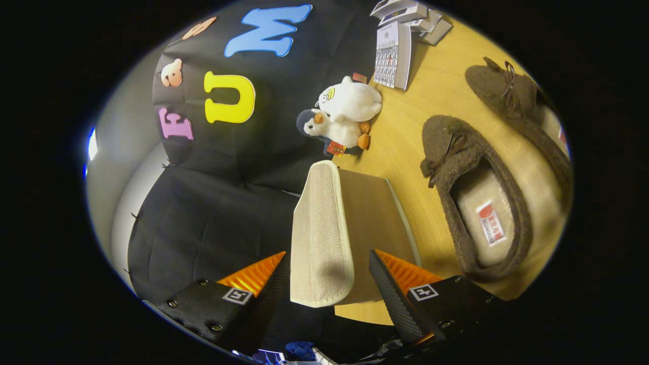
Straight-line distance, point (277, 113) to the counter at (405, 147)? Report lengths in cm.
59.3
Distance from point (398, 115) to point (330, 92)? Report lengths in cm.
23.2
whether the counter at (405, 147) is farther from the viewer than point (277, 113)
No
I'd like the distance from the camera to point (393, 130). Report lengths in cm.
36.8
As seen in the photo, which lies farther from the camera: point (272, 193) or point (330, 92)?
point (272, 193)
